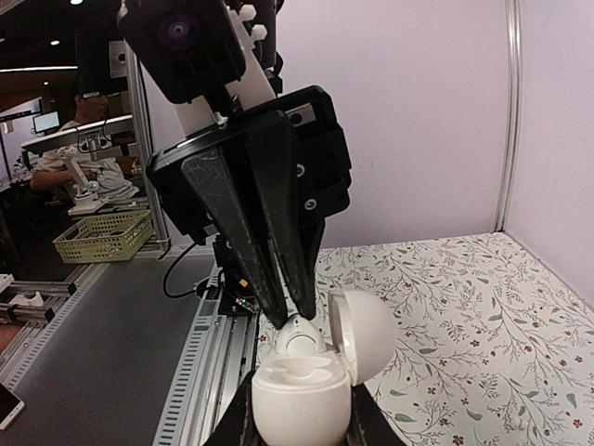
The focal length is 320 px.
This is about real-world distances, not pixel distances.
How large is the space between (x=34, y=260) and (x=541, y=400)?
12.145 feet

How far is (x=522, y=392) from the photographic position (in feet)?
1.145

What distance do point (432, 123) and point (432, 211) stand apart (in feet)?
0.837

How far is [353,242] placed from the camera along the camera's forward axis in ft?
2.931

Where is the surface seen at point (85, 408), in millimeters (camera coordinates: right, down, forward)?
(-343, 301, 370)

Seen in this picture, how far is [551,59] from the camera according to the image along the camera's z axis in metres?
0.538

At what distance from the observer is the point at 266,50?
0.186 m

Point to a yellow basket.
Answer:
[102,237]

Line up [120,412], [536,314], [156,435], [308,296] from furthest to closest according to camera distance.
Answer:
[536,314]
[120,412]
[156,435]
[308,296]

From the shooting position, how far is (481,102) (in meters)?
0.737

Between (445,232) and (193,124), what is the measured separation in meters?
0.901

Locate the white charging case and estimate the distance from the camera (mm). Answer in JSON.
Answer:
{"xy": [299, 396], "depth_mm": 59}

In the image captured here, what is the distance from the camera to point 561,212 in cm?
59.3

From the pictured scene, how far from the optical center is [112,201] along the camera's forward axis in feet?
4.281

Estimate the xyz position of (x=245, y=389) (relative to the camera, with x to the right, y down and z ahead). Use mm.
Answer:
(-15, 47, 79)

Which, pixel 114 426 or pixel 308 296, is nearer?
pixel 308 296

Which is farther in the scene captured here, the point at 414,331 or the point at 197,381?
the point at 414,331

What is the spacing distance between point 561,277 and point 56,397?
1.096 metres

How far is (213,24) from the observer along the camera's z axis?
93 mm
